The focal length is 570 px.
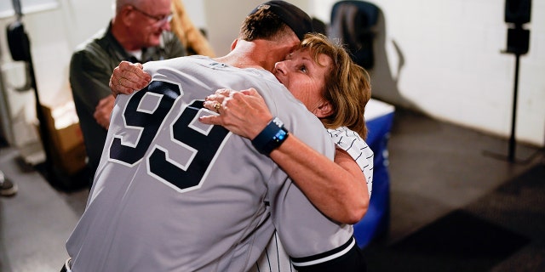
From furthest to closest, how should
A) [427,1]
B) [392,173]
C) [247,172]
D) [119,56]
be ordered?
[427,1] > [392,173] > [119,56] > [247,172]

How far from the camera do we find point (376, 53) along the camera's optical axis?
5277 millimetres

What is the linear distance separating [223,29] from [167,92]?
11.0ft

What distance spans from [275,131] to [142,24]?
59.5 inches

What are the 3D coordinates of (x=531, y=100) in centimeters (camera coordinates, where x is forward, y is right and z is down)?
(421, 192, -26)

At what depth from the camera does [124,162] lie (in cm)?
132

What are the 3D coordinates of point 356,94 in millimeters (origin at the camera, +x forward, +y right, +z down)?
(1556, 230, -113)

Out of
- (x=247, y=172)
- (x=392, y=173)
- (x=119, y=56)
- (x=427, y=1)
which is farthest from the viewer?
(x=427, y=1)

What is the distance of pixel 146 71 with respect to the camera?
149 centimetres

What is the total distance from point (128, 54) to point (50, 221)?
1.60 metres

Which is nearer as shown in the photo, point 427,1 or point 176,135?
point 176,135

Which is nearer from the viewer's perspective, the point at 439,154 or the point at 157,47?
the point at 157,47

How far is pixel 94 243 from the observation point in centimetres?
133

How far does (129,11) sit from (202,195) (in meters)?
1.54

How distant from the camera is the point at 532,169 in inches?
152

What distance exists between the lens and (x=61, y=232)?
11.3ft

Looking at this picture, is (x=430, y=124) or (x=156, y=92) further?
(x=430, y=124)

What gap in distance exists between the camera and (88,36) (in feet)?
14.6

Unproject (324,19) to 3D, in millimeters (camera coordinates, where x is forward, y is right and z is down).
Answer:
(5602, 516, -1146)

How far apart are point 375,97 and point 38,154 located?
3022 millimetres

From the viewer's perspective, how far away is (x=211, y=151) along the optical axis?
1229 mm

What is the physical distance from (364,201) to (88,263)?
655 mm

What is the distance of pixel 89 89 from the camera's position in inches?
91.7
